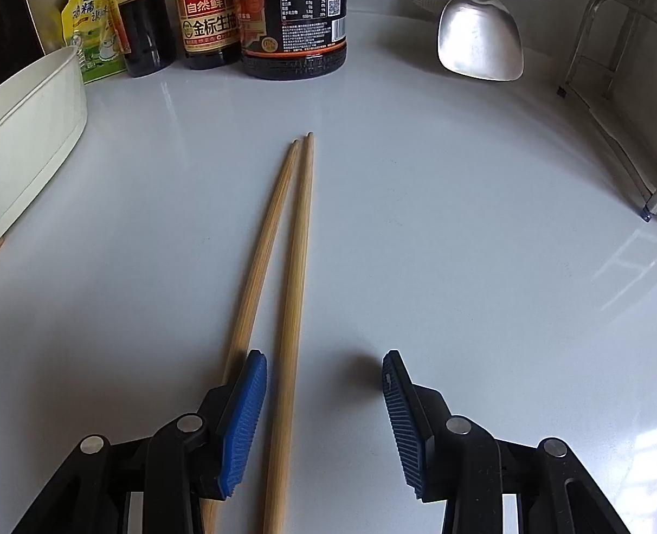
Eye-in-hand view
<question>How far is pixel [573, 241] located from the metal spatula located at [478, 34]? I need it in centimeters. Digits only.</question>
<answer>22.1</answer>
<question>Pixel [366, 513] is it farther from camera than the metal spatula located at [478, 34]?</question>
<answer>no</answer>
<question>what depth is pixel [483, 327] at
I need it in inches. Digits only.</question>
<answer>5.4</answer>
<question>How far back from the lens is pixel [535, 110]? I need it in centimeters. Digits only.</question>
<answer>26.4</answer>
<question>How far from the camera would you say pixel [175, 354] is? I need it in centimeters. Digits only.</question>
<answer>12.7</answer>
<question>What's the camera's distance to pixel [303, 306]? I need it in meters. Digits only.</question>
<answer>0.141</answer>
